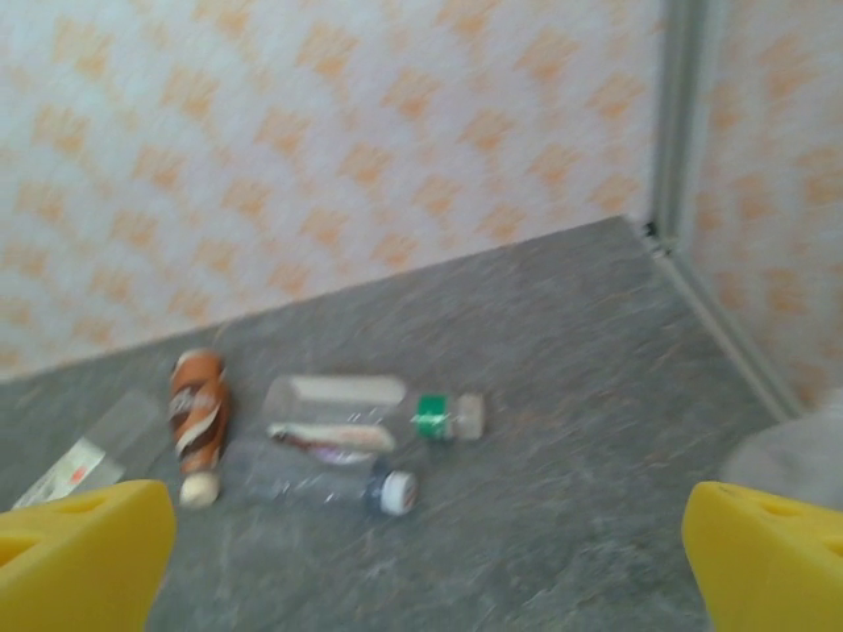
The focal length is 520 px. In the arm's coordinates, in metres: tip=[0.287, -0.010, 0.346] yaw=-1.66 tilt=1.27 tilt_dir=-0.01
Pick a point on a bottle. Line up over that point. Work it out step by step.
Bottle: at (373, 402)
Spot straight below the gripper: below the picture
Error right in the picture: about -0.118 m
Error up in the picture: about 0.240 m
Picture right, in the arm's axes = (cos(yaw), sin(yaw)) = (cos(-1.66), sin(-1.66)) = (-0.089, -0.996)
Picture up, in the arm's axes = (-sin(yaw), cos(yaw)) = (0.996, -0.089)
Move = error right * picture right + error up * picture up = -0.118 * (-0.089, -0.996) + 0.240 * (0.996, -0.089) = (0.250, 0.096) m
Goal = tip + move = (0.287, -0.010) + (0.250, 0.096) = (0.537, 0.086) m
Distance to move = sqrt(0.250^2 + 0.096^2) = 0.268 m
Lined up to begin with (within 0.02 m)? 0.268 >= 0.02, so no
